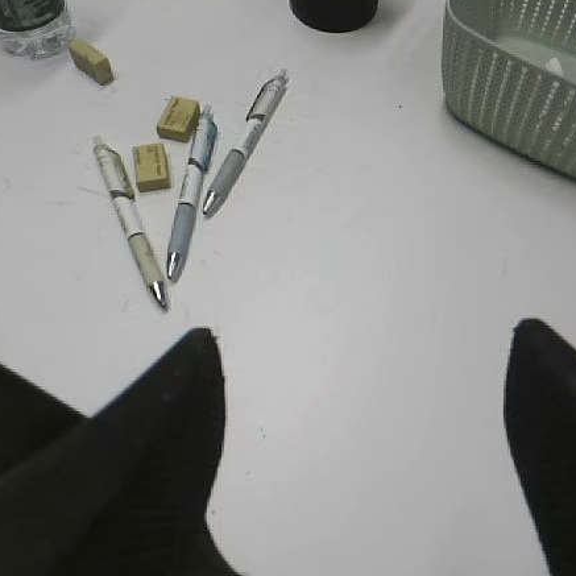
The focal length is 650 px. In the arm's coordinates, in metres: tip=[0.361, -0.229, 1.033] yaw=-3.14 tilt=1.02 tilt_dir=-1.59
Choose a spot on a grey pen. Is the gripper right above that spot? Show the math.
Grey pen: at (270, 95)
Where the gripper would land: (341, 563)
Error right in the image ≈ -0.057 m
Error up in the image ≈ 0.318 m
Image right, in the arm's axes = (cos(yaw), sin(yaw)) = (cos(-3.14), sin(-3.14)) = (-1.000, -0.002)
Image up, in the arm's axes = (-sin(yaw), cos(yaw)) = (0.002, -1.000)
Move = error right × image right + error up × image up = -0.057 × (-1.000, -0.002) + 0.318 × (0.002, -1.000) = (0.058, -0.318) m
Target = tip + move = (0.361, -0.229) + (0.058, -0.318) = (0.419, -0.547) m
Length of the move = √(0.058² + (-0.318)²) = 0.323 m
Lined up (within 0.02 m)? 0.323 ≥ 0.02, so no
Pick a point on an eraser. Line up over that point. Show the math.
Eraser: at (179, 117)
Where the gripper would land: (341, 563)
Error right in the image ≈ -0.120 m
Error up in the image ≈ 0.286 m
Image right, in the arm's axes = (cos(yaw), sin(yaw)) = (cos(-3.14), sin(-3.14)) = (-1.000, -0.002)
Image up, in the arm's axes = (-sin(yaw), cos(yaw)) = (0.002, -1.000)
Move = error right × image right + error up × image up = -0.120 × (-1.000, -0.002) + 0.286 × (0.002, -1.000) = (0.121, -0.286) m
Target = tip + move = (0.361, -0.229) + (0.121, -0.286) = (0.482, -0.515) m
Length of the move = √(0.121² + (-0.286)²) = 0.311 m
Lined up to begin with (within 0.02 m)? 0.311 ≥ 0.02, so no
